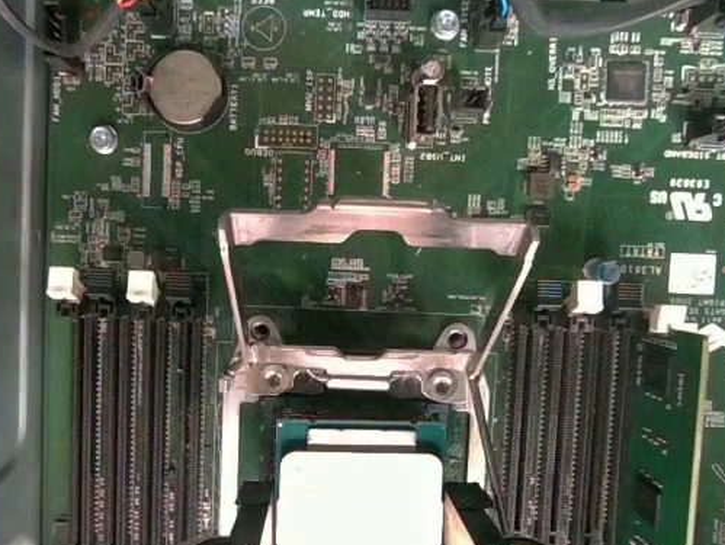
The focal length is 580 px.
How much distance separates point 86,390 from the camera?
0.521 feet

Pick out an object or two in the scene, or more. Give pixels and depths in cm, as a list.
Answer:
- black motherboard socket (355, 410): 15.6 cm
- cpu (358, 525): 14.5 cm

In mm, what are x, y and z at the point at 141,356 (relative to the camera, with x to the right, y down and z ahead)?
(-63, 24, 159)

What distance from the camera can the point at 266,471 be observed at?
162 millimetres

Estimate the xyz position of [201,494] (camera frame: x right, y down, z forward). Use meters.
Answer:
(-0.047, 0.065, 0.163)

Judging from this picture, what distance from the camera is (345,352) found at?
0.16 metres

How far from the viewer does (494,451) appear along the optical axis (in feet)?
0.55

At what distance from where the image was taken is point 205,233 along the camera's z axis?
0.16 metres

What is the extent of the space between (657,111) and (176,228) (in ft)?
0.46

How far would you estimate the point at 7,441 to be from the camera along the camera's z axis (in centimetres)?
14.8

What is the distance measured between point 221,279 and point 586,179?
10.8cm

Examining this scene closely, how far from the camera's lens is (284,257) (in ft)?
0.54

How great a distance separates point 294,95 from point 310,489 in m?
0.11

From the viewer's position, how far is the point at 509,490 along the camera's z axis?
0.548 ft

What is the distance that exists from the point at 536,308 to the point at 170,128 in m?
0.11
